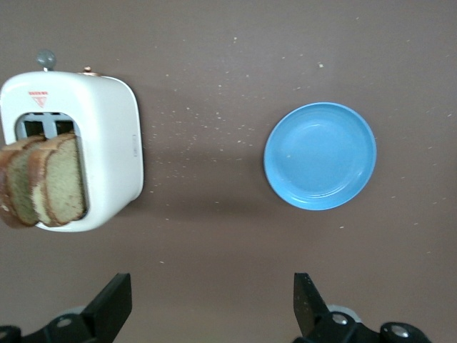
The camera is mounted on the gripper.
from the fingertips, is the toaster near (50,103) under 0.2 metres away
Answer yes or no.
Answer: No.
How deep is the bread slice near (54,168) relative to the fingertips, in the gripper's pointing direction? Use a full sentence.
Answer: The fingertips would draw even with the bread slice near (54,168) after a forward move of 16.1 centimetres.
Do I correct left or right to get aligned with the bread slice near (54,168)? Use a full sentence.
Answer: The bread slice near (54,168) lies to the gripper's left.
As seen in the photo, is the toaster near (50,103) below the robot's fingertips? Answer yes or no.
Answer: No.
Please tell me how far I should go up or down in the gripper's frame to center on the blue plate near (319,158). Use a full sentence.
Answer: In gripper coordinates, the vertical correction needed to align with the blue plate near (319,158) is 6.0 centimetres up.
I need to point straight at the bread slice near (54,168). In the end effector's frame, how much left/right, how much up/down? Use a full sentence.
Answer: To center the bread slice near (54,168) on the tool axis, the gripper moves 19.6 centimetres to the left and 5.6 centimetres up.
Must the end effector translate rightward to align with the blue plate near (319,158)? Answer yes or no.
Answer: Yes.
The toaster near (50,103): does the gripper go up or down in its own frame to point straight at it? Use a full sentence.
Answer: In the gripper's own frame, pointing straight at the toaster near (50,103) requires the gripper to move up.
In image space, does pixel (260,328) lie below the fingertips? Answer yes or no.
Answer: Yes.
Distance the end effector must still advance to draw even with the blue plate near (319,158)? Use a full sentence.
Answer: Moving straight along its axis, the tool tip reaches the level of the blue plate near (319,158) after 35.6 centimetres.
